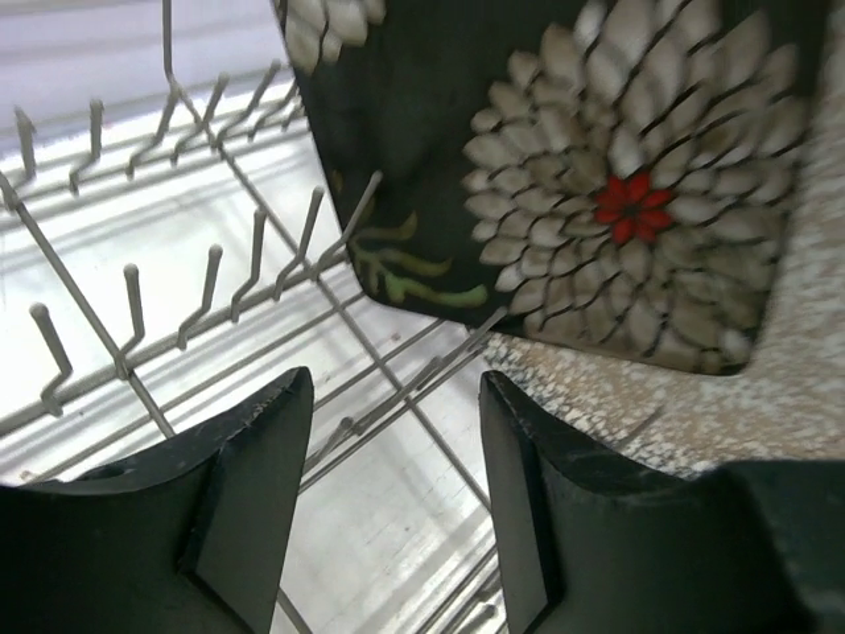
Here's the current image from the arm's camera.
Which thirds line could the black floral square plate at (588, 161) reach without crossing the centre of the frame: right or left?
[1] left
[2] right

2

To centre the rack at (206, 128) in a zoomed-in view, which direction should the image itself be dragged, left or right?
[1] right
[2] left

1

